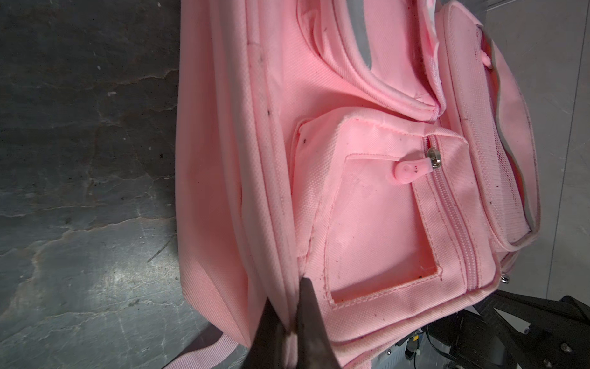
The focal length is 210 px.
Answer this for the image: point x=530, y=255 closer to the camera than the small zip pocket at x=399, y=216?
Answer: No.
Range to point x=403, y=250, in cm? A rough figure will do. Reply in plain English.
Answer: Point x=403, y=250 sits 15 cm from the camera.
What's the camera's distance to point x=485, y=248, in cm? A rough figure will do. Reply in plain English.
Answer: Point x=485, y=248 lies at roughly 16 cm from the camera.
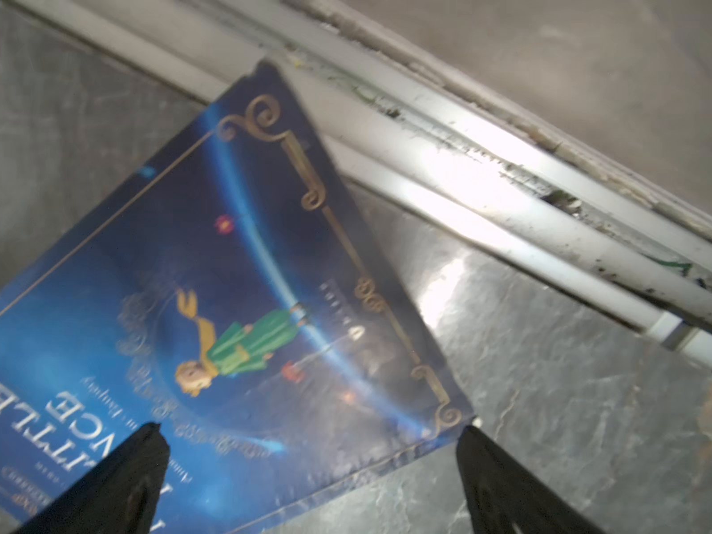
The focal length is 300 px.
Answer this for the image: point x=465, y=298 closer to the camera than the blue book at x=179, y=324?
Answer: No.
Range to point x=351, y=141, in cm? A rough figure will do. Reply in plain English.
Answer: Point x=351, y=141 sits 15 cm from the camera.
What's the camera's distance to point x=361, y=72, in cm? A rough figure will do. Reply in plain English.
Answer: Point x=361, y=72 lies at roughly 14 cm from the camera.
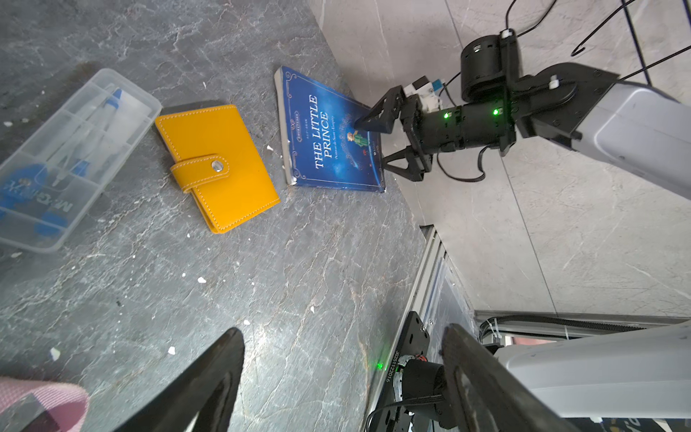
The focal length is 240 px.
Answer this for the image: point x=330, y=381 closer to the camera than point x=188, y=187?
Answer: No.
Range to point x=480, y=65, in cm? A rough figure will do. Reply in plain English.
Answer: Point x=480, y=65 sits 31 cm from the camera.
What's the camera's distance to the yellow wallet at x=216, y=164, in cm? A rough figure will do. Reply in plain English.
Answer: The yellow wallet at x=216, y=164 lies at roughly 22 cm from the camera.
